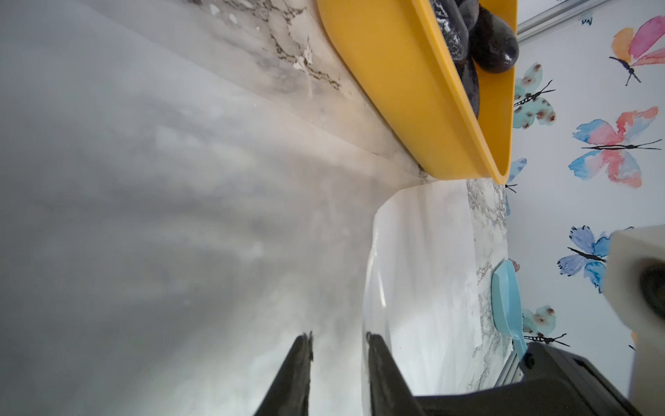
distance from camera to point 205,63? 0.110 meters
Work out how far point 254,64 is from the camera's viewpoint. 0.127 meters
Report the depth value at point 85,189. 0.081 meters
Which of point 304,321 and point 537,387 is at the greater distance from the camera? point 304,321
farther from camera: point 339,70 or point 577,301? point 577,301
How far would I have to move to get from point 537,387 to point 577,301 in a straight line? 0.654 meters
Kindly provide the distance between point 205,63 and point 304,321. 0.140 meters
